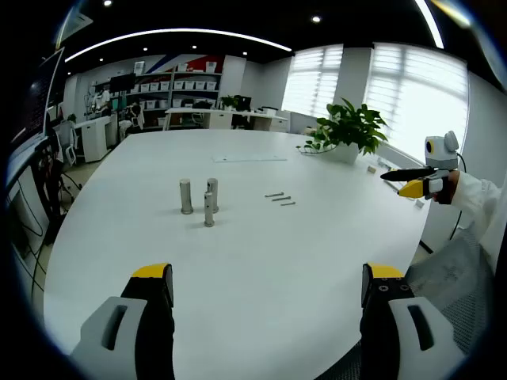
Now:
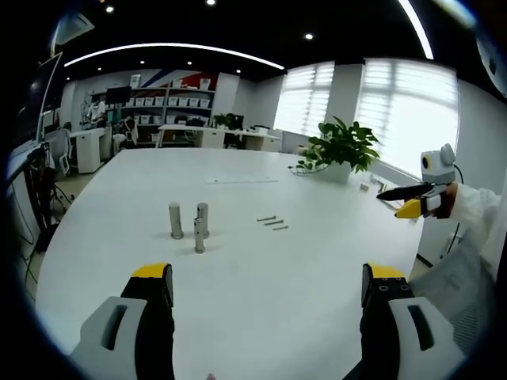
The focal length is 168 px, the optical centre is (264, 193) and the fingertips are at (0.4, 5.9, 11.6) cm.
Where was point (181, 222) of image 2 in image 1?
[191, 198]
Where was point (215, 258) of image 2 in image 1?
[224, 232]
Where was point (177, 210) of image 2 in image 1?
[188, 187]
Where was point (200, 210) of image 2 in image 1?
[210, 185]
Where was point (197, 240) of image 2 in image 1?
[207, 214]
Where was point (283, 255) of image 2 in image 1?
[290, 230]
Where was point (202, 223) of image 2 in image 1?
[212, 197]
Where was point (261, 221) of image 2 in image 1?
[269, 197]
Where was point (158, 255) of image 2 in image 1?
[167, 231]
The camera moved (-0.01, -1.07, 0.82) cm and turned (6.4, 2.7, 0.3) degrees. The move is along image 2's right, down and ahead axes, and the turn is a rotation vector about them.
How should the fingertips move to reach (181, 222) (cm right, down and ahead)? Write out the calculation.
In image 1: (191, 198)
Lens distortion: small
With the camera's turn undone = (191, 198) rotated by (-6.4, -2.7, -0.3) degrees = (181, 218)
Shift in y = 218 - 222 = -4 px, too small to triangulate
Estimated depth ≈ 31.1 cm
Right of the camera ≈ -16.9 cm
Down from the camera ≈ 6.0 cm
Offset = (right, down, depth) - fingertips = (-16.9, 6.0, 31.1) - (0.4, 5.9, 11.6) = (-17.3, 0.1, 19.5) cm
Would the fingertips close on that exact spot? no
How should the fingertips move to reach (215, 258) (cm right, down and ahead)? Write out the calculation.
In image 1: (224, 232)
Lens distortion: small
With the camera's turn undone = (224, 232) rotated by (-6.4, -2.7, -0.3) degrees = (214, 253)
Shift in y = 253 - 258 = -5 px, too small to triangulate
Estimated depth ≈ 24.9 cm
Right of the camera ≈ -7.8 cm
Down from the camera ≈ 10.5 cm
Offset = (right, down, depth) - fingertips = (-7.8, 10.5, 24.9) - (0.4, 5.9, 11.6) = (-8.2, 4.6, 13.3) cm
Would the fingertips close on that exact spot? no
